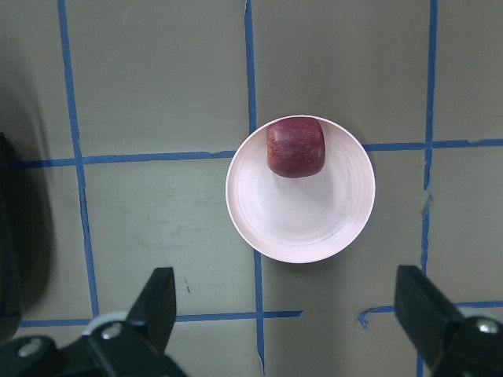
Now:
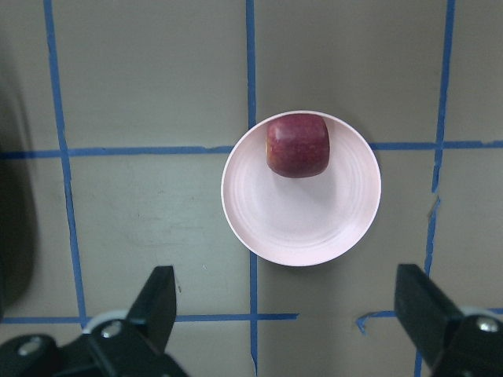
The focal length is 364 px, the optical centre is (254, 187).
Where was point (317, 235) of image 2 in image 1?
[318, 233]
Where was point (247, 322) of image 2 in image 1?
[254, 320]
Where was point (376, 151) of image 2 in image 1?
[369, 152]
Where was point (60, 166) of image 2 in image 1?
[75, 174]
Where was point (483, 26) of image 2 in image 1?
[463, 34]
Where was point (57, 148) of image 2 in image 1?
[72, 157]
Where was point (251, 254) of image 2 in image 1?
[255, 253]
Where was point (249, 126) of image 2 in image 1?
[250, 131]
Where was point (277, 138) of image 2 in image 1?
[276, 140]
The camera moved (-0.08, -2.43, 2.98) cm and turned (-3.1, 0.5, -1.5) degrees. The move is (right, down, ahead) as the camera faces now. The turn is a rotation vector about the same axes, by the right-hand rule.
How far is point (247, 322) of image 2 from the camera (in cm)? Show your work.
In image 1: (254, 320)
Lens distortion: small
Corrected for the turn = (254, 320) rotated by (3.1, -0.5, 1.5) degrees = (248, 298)
Parallax in y = 298 - 322 = -24 px
Pixels from centre = 298 - 187 = 111 px
Depth = (focal length * move down - pixels from centre * move ahead) / parallax = (364 * (-2.43) - 111 * 2.98) / (-24) = (-884.52 - 330.78) / (-24) = -1215.3 / (-24) = 50.6 cm
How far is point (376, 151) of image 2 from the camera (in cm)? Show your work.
In image 1: (369, 152)
Lens distortion: small
Corrected for the turn = (369, 152) rotated by (3.1, -0.5, 1.5) degrees = (367, 135)
Parallax in y = 135 - 151 = -16 px
Pixels from centre = 135 - 187 = -52 px
Depth = (focal length * move down - pixels from centre * move ahead) / parallax = (364 * (-2.43) - (-52) * 2.98) / (-16) = (-884.52 - (-154.96)) / (-16) = -729.56 / (-16) = 45.6 cm
